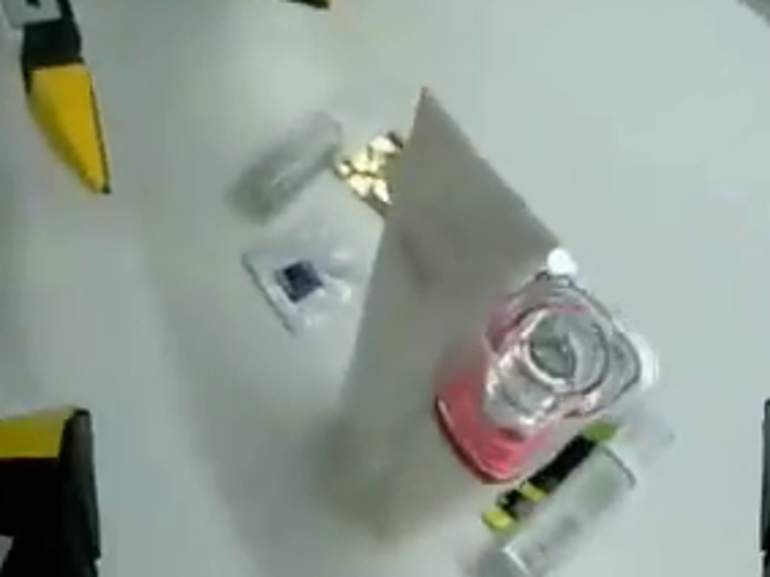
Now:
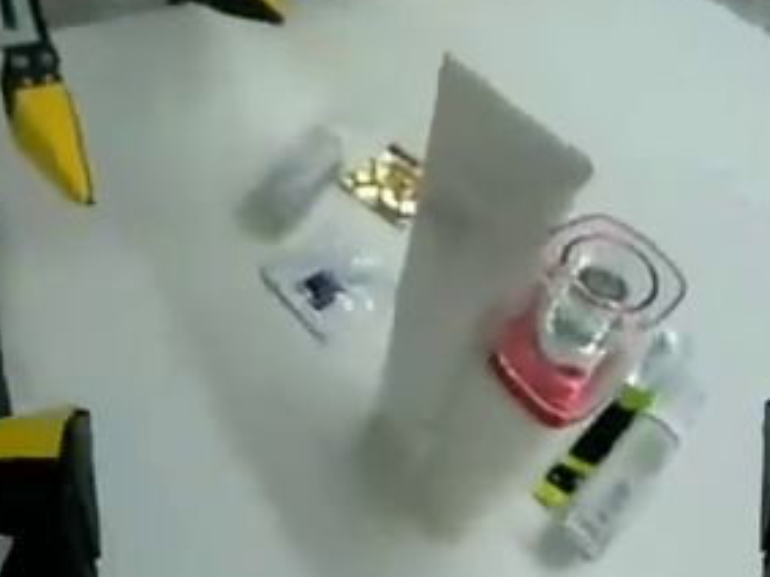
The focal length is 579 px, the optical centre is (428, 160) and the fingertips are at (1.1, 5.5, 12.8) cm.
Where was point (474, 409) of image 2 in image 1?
[419, 447]
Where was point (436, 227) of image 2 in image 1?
[400, 261]
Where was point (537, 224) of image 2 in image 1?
[496, 283]
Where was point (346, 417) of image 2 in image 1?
[312, 413]
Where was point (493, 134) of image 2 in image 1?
[463, 188]
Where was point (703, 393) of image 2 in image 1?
[670, 432]
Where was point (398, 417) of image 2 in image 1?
[360, 428]
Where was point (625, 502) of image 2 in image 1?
[571, 536]
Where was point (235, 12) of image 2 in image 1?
out of view
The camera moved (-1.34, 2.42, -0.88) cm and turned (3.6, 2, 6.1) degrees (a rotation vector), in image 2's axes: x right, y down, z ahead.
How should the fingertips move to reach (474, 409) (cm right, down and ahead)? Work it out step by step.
In image 1: (419, 447)
Lens distortion: too large to triangulate
Estimated depth ~ 18.1 cm
Right of the camera ~ 1.6 cm
Down from the camera ~ 8.4 cm
Offset = (right, down, depth) - fingertips = (1.6, 8.4, 18.1) - (1.1, 5.5, 12.8) = (0.5, 2.9, 5.3) cm
Between the fingers? no
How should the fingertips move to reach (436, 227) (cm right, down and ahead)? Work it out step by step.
In image 1: (400, 261)
Lens distortion: small
Corrected for the turn = (400, 261) rotated by (-3.6, -2, -6.1) degrees = (392, 303)
Shift in y = 303 - 227 = 76 px
Pixels from centre = 303 - 160 = 143 px
Depth = (focal length * move down - pixels from centre * move ahead) / shift = (579 * 2.42 - 143 * (-0.88)) / 76 = (1401.18 - (-125.84)) / 76 = 1527.02 / 76 = 20.1 cm
Right of the camera = (x - centre x) * depth / focal length = (436 - 428) * 20.1 / 579 = 0.3 cm
Down from the camera = (y - centre y) * depth / focal length = (227 - 160) * 20.1 / 579 = 2.3 cm
Offset = (right, down, depth) - fingertips = (0.3, 2.3, 20.1) - (1.1, 5.5, 12.8) = (-0.8, -3.2, 7.3) cm
Between the fingers? no
